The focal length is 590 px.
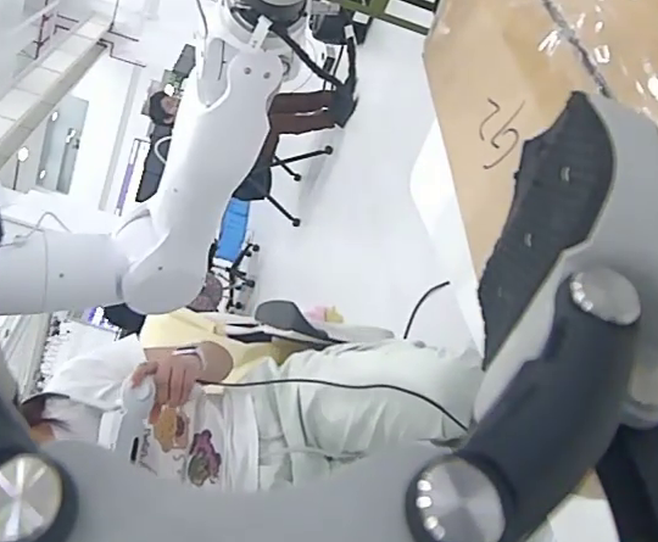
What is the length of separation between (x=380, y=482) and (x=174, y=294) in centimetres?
64.4

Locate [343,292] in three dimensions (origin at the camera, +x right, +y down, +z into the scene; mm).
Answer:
(38, 95, 2852)

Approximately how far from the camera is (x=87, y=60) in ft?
19.847

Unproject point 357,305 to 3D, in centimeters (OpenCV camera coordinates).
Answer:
(9.6, 13.7, 261.9)

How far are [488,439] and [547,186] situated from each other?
0.136 ft

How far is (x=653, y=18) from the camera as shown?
0.689ft

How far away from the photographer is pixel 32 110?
5860 millimetres

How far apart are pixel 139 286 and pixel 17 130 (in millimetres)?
6216

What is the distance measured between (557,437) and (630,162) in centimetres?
3.9

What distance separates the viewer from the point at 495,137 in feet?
1.019

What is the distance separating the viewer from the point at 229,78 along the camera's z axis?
19.90 inches

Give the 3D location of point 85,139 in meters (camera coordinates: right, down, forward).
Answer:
(-2.778, -1.404, 6.193)

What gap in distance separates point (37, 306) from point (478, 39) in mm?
543

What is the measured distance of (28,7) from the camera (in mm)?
5807

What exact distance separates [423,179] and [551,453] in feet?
2.491

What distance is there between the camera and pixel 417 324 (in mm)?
2109

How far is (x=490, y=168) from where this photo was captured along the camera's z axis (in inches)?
12.30

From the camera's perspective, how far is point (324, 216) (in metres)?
3.405
